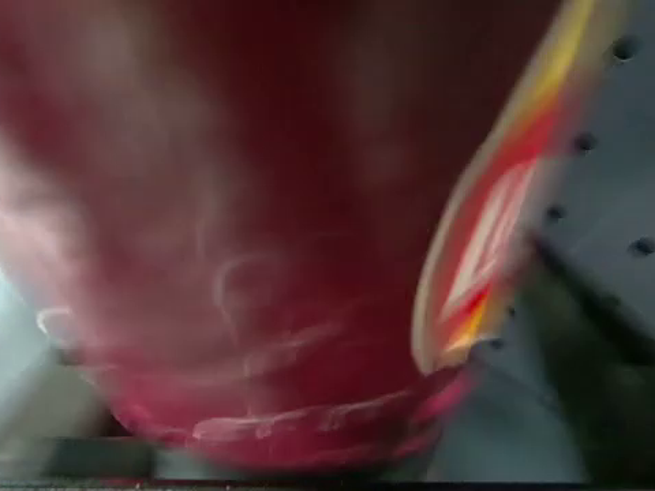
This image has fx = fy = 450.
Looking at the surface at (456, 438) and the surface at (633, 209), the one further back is the surface at (456, 438).
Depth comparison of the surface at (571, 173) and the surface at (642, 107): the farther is the surface at (571, 173).
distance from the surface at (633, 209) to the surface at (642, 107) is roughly 33 millimetres
